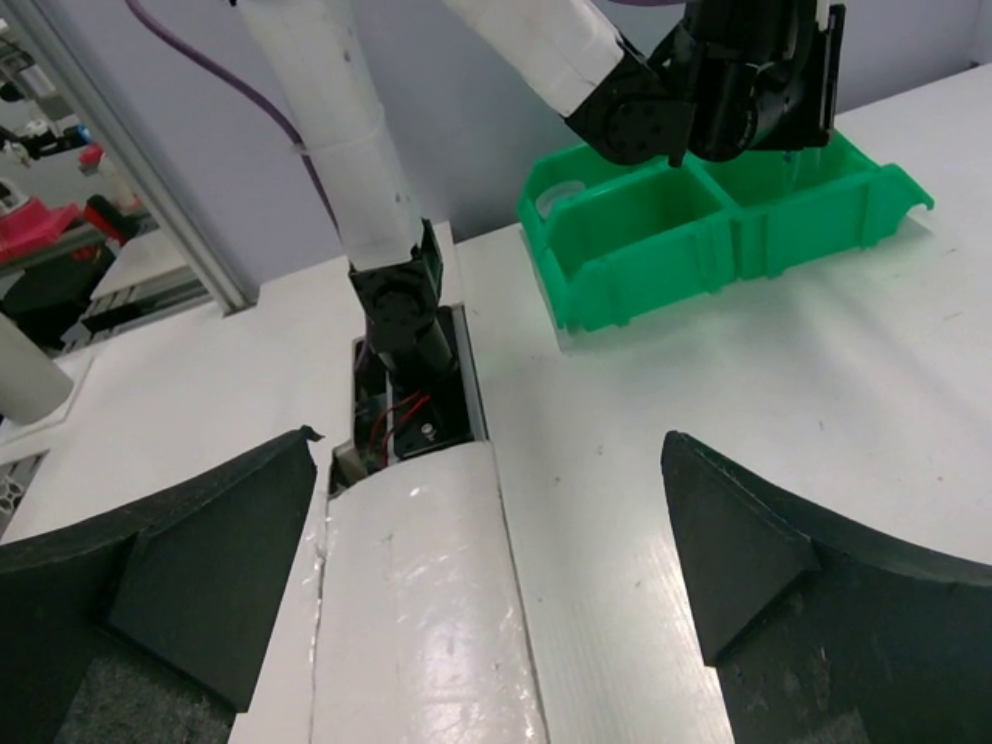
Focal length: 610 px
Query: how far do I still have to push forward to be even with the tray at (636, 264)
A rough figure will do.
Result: Still 33 centimeters.
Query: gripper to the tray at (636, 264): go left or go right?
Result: Hmm, right.
